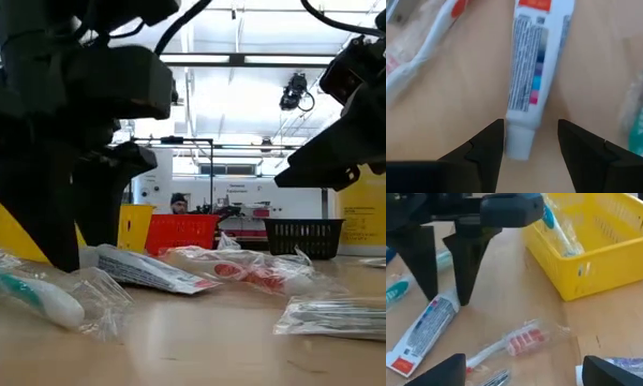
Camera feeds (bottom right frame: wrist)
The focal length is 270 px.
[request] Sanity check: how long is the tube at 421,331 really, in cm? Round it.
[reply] 9 centimetres
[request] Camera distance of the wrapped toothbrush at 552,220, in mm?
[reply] 287 millimetres
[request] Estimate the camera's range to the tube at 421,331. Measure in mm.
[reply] 244 millimetres
